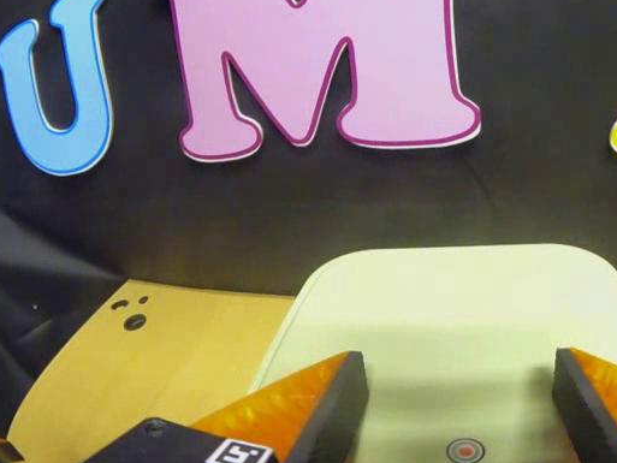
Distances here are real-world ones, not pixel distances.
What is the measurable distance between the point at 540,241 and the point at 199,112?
464 millimetres

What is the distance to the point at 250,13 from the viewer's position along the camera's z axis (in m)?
0.333

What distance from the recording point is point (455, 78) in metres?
0.321

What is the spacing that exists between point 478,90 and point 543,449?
0.344 metres

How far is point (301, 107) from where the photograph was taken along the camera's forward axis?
0.390m

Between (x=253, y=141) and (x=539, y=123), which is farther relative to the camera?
(x=253, y=141)

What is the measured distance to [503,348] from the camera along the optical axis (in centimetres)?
16.5

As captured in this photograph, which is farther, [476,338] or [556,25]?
[556,25]

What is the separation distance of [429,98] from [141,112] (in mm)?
362

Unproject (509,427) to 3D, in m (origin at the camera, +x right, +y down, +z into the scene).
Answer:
(0.070, 0.092, 0.121)

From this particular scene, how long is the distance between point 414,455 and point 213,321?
1.995 feet

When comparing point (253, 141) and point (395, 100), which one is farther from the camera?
point (253, 141)

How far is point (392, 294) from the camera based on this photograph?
0.751 feet

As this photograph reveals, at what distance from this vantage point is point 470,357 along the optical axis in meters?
0.166

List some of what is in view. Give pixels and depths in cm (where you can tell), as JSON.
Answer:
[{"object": "ring", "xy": [466, 450]}, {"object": "bin lid", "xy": [456, 319], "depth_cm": 19.4}]

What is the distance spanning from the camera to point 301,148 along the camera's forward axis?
0.427 meters

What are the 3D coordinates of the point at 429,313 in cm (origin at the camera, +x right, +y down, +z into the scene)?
(6.5, 5.3, 20.5)

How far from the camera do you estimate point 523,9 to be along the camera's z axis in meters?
0.254
